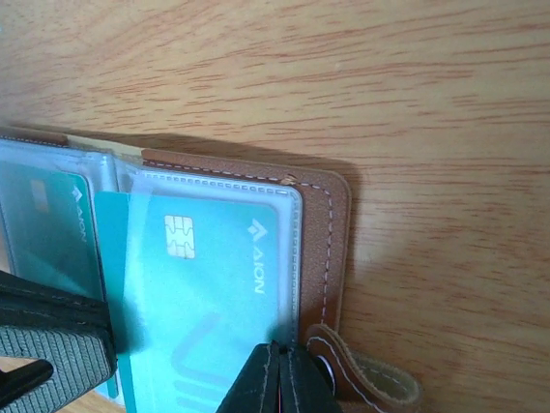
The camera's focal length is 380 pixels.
which way does the brown card holder @ (378,396) need to move to get to the teal credit card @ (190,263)? left or right?
Left.

To reach the brown card holder @ (378,396) in this image, which way should the teal credit card go vertically?
Down.

